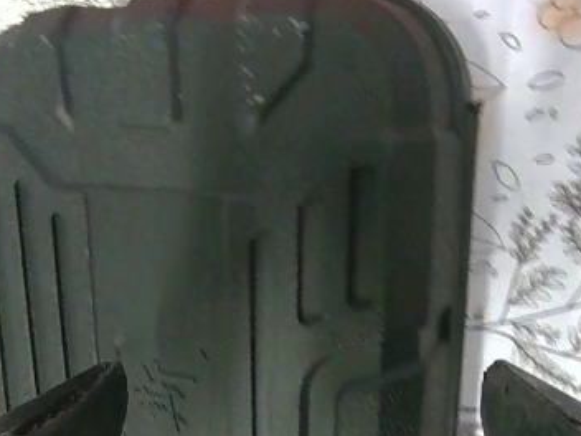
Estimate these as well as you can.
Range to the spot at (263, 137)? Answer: 146mm
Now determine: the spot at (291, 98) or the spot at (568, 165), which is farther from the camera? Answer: the spot at (568, 165)
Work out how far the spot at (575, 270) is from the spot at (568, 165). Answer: 30mm
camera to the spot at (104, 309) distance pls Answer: 171mm
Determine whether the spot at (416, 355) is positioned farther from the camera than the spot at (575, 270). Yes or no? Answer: no
